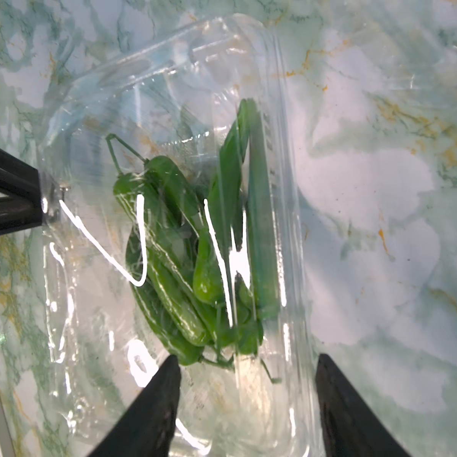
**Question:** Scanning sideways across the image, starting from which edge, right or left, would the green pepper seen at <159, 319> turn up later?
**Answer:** right

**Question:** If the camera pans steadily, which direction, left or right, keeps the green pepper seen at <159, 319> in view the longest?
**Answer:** left

